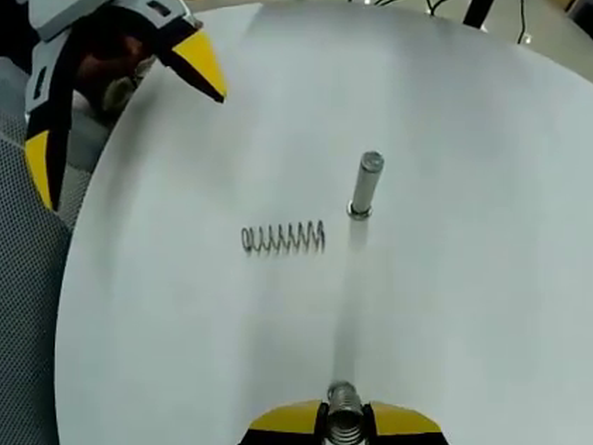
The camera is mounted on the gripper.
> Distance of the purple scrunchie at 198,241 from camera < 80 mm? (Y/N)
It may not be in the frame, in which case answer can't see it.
can't see it
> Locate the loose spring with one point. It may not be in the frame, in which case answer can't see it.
283,235
